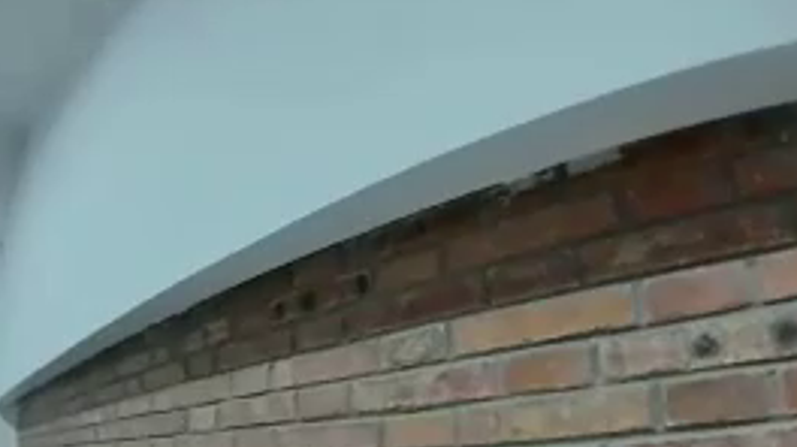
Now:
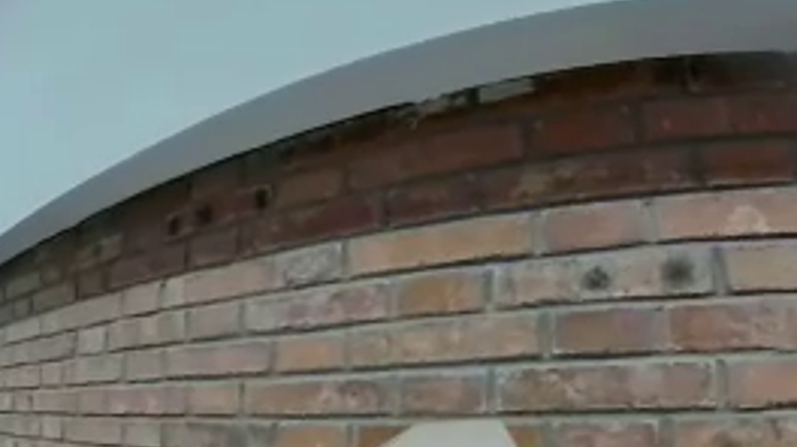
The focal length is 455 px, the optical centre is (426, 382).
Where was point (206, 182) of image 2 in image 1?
[307, 270]
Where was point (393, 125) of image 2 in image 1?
[486, 204]
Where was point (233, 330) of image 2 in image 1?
[342, 410]
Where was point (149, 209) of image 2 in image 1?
[253, 296]
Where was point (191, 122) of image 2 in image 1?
[291, 217]
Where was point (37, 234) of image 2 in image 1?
[146, 319]
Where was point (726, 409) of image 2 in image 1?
out of view
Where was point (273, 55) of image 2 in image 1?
[365, 150]
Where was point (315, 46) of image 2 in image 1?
[405, 139]
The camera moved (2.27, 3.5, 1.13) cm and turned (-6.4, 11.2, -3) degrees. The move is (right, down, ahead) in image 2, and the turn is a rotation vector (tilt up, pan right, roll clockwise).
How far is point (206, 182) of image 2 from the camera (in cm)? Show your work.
In image 1: (307, 270)
Lens distortion: too large to triangulate
Depth by eye: about 66.5 cm
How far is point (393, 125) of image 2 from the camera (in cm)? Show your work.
In image 1: (486, 204)
Lens distortion: too large to triangulate
Depth by eye: about 54.6 cm
